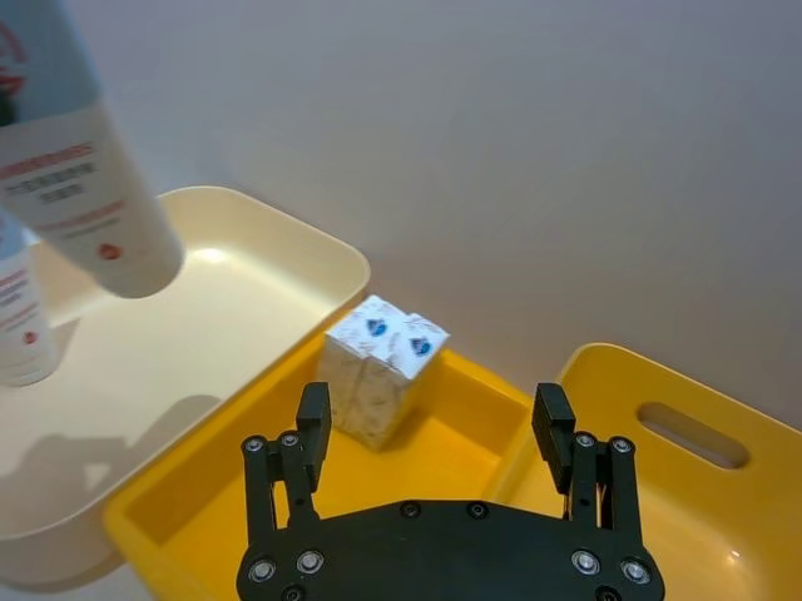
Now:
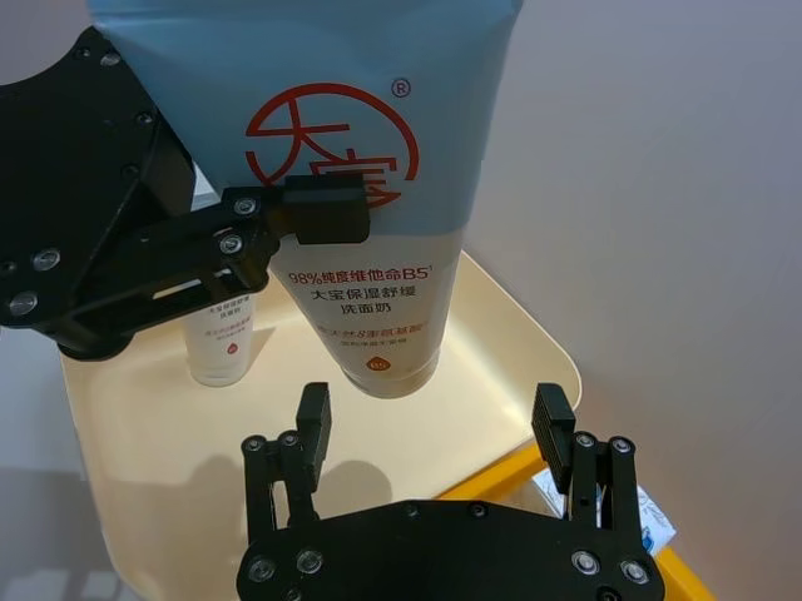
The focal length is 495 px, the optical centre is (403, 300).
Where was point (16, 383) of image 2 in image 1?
out of view
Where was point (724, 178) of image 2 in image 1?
[391, 56]
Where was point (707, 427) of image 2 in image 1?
[456, 256]
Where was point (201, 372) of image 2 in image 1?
[5, 374]
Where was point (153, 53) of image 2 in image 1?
out of view
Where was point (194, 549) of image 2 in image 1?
[50, 519]
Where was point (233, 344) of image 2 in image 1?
[29, 334]
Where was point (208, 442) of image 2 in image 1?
[36, 432]
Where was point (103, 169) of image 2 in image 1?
out of view
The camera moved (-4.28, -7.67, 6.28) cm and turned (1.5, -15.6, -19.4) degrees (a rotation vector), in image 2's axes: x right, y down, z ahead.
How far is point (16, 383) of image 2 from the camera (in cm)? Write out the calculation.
In image 1: out of view, so can't triangulate
Estimated depth ≈ 38.2 cm
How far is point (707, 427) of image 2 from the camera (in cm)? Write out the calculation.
In image 1: (456, 256)
Lens distortion: small
With the camera's turn undone = (456, 256) rotated by (-1.5, 15.6, 19.4) degrees = (608, 311)
Parallax in y = 311 − 427 = -116 px
Pixels from centre = 311 − 300 = 11 px
Depth = (focal length × move down − pixels from centre × move ahead) ÷ parallax = (495 × (-7.67) − 11 × 6.28) ÷ (-116) = (-3796.65 − 69.08) ÷ (-116) = -3865.73 ÷ (-116) = 33.3 cm
